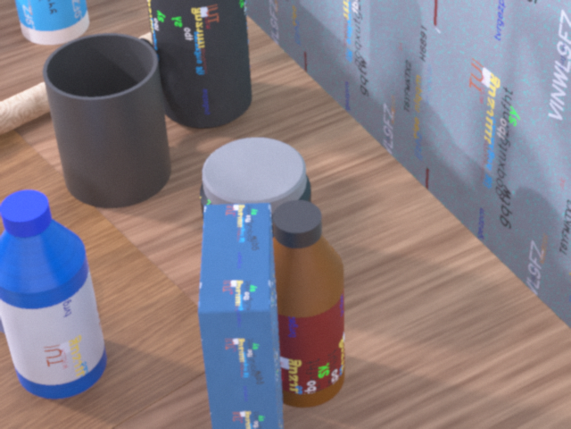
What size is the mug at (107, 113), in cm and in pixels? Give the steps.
True size ≈ 13.9 cm
Opposite edges: (94, 34), (123, 207)
Size in pixels = √((123 − 94)² + (207 − 34)²) = 175 px
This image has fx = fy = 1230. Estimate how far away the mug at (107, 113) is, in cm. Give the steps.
Distance from the camera = focal length × true size ÷ size in pixels = 1230 × 13.9 ÷ 175 = 97.7 cm
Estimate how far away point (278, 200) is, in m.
0.850
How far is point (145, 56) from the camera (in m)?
0.976
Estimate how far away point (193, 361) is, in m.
0.865
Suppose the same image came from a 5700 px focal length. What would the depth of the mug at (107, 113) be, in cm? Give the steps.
Distance from the camera = focal length × true size ÷ size in pixels = 5700 × 13.9 ÷ 175 = 452.7 cm
